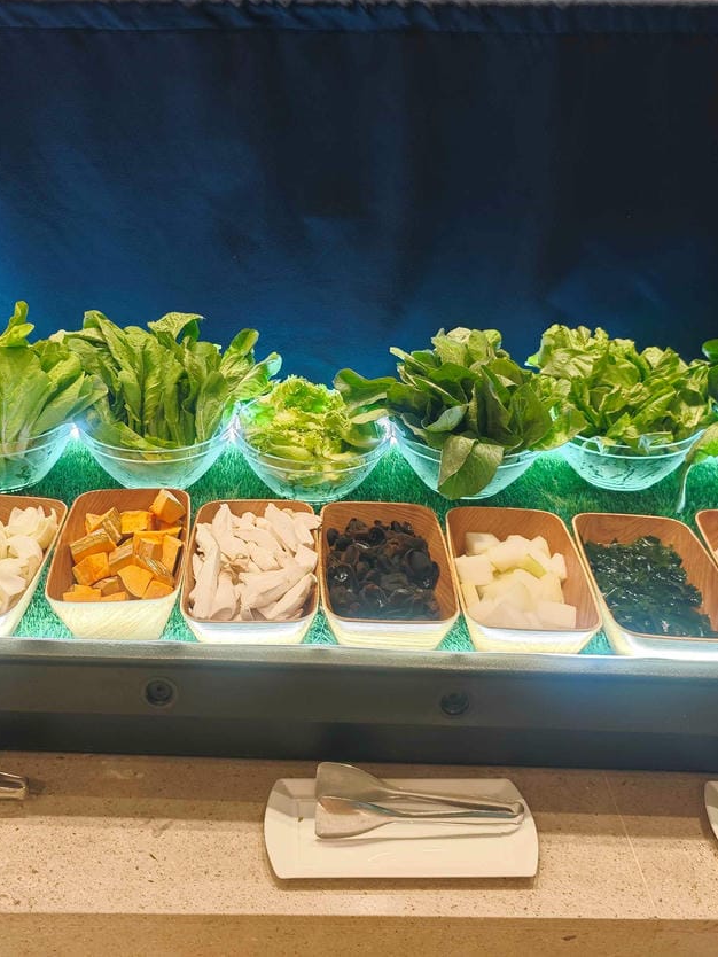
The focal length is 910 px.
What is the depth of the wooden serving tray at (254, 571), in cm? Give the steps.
Endpoints: (249, 499), (248, 644)
Actual size ≈ 17.5 cm
Apparent size = sqrt((249 - 248)^2 + (644 - 499)^2) = 145 px
Depth = focal length * actual size / apparent size = 910 * 17.5 / 145 = 109.8 cm
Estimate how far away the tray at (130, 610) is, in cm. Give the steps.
Endpoints: (117, 489), (117, 640)
Actual size ≈ 18.8 cm
Apparent size = 640 - 489 = 151 px
Depth = focal length * actual size / apparent size = 910 * 18.8 / 151 = 113.3 cm
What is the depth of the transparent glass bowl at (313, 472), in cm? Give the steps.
Endpoints: (236, 444), (390, 447)
Actual size ≈ 23.0 cm
Apparent size = sqrt((390 - 236)^2 + (447 - 444)^2) = 154 px
Depth = focal length * actual size / apparent size = 910 * 23.0 / 154 = 135.9 cm
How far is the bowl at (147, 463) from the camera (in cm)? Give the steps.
Endpoints: (80, 439), (230, 434)
Actual size ≈ 22.7 cm
Apparent size = sqrt((230 - 80)^2 + (439 - 434)^2) = 150 px
Depth = focal length * actual size / apparent size = 910 * 22.7 / 150 = 137.7 cm
